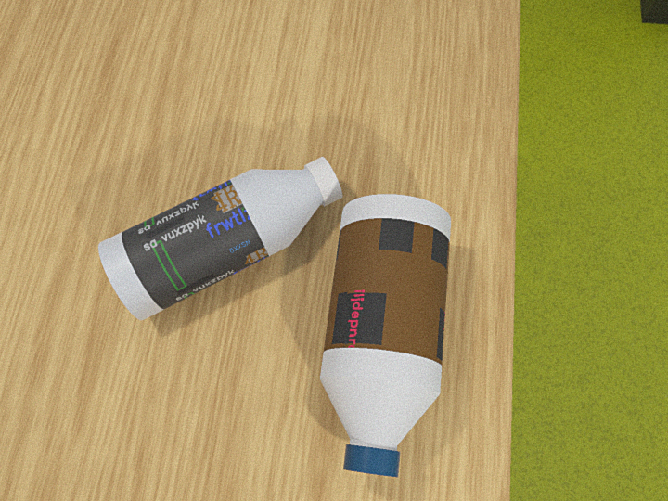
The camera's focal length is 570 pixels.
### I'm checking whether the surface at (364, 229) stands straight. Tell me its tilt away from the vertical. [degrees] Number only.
58

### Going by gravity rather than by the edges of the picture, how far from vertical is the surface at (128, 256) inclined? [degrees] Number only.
88

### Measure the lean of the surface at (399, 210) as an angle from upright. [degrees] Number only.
89

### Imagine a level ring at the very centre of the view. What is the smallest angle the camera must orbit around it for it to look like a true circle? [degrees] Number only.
20

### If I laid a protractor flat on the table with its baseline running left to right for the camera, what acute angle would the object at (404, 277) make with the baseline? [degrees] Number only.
83

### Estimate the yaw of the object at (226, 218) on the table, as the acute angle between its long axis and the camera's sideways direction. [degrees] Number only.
28

